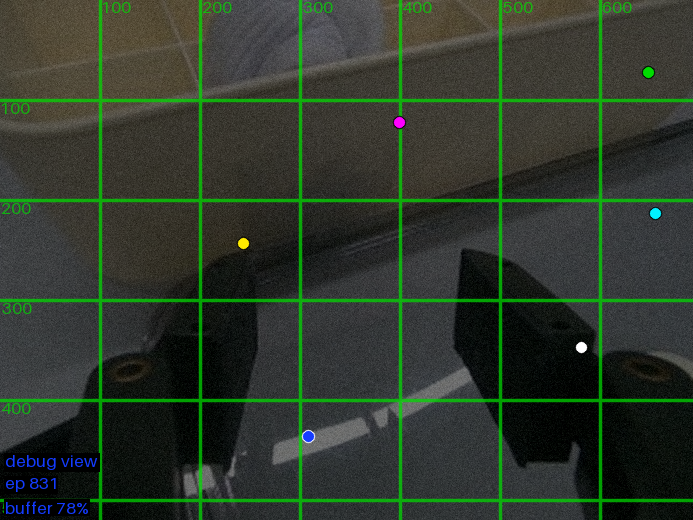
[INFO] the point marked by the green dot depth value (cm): 19
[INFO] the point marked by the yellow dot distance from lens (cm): 16
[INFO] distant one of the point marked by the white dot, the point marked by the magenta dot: point marked by the magenta dot
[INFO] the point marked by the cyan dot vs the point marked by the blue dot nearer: point marked by the blue dot
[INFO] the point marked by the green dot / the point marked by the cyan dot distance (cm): 6
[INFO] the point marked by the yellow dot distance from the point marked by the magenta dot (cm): 7
